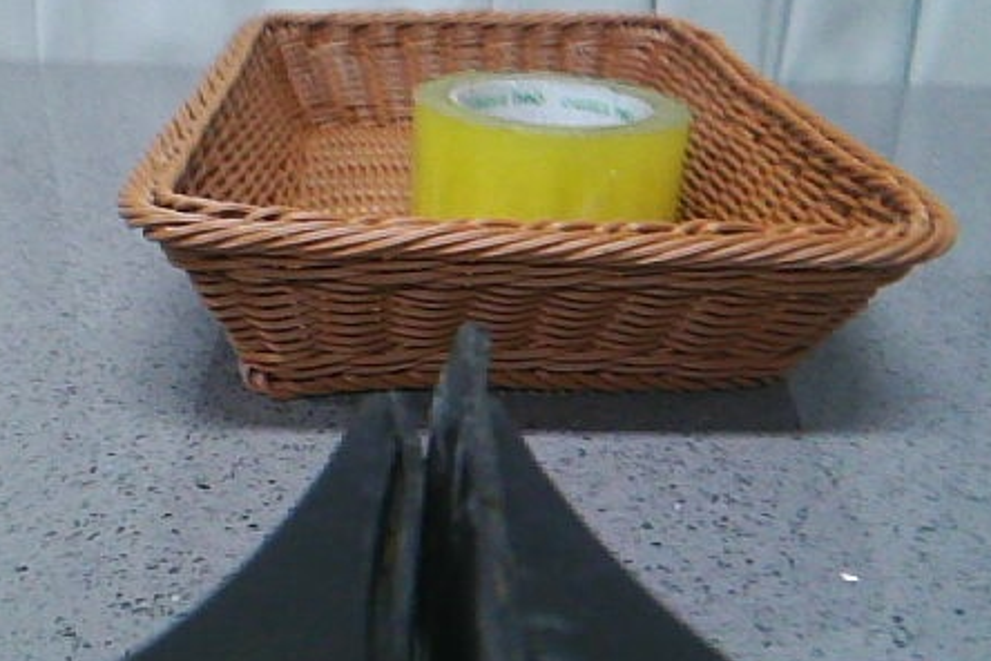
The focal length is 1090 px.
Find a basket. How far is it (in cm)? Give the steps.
Location: (398, 302)
Edge pixels: (119, 209), (927, 192)
Size in pixels = √((927 − 119)² + (209 − 192)²) = 808 px
True size ≈ 24.0 cm
Depth = focal length × true size / size in pixels = 1090 × 24.0 / 808 = 32.4 cm
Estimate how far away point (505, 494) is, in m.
0.093
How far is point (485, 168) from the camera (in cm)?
40.0
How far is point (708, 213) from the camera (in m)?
0.456
